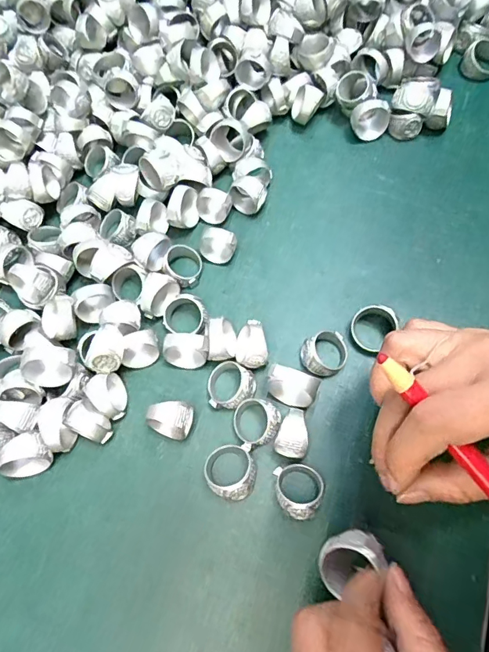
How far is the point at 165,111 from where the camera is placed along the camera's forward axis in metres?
0.309

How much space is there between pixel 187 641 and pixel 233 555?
0.142 ft

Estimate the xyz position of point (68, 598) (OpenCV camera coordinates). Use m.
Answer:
(-0.089, 0.138, 0.234)

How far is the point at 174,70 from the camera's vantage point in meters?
0.310

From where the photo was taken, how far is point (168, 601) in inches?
9.11

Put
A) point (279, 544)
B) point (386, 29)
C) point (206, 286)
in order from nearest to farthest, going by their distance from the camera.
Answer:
point (279, 544) → point (206, 286) → point (386, 29)

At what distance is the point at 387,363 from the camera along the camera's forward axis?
0.571 feet

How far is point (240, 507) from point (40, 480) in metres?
0.111

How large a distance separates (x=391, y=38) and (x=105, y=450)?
33.8 centimetres

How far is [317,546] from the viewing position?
231 millimetres

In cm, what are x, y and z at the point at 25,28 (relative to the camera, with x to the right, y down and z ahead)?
(-17.7, -24.0, 35.0)

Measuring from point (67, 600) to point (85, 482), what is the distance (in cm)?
5.6

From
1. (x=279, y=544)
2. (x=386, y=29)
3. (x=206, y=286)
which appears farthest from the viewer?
(x=386, y=29)

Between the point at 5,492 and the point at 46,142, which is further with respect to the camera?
the point at 46,142

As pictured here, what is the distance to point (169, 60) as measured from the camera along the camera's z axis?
30.5 cm

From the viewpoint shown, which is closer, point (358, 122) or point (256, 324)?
point (256, 324)

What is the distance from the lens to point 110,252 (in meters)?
0.277

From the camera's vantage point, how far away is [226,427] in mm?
255

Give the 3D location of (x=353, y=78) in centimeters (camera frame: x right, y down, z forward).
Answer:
(7.7, -17.4, 30.7)

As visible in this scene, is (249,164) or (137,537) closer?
(137,537)

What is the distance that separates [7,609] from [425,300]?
283 millimetres

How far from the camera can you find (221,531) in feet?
0.783

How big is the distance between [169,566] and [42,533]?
0.233 ft
